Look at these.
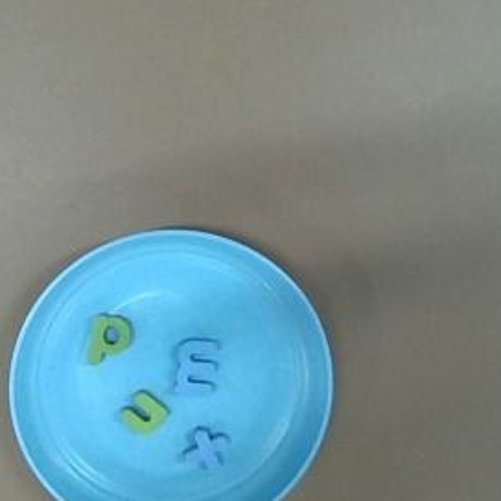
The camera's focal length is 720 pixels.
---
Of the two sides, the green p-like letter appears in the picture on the left.
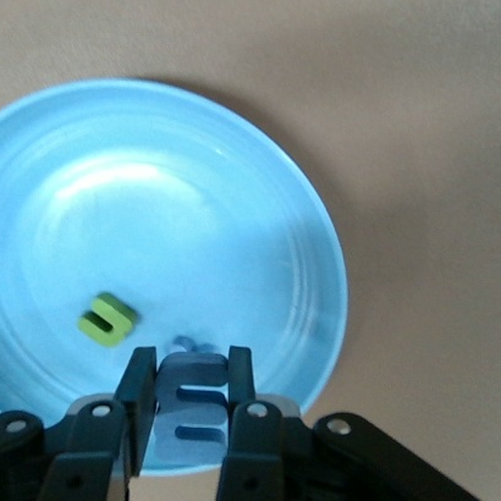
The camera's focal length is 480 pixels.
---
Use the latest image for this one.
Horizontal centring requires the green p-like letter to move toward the right.
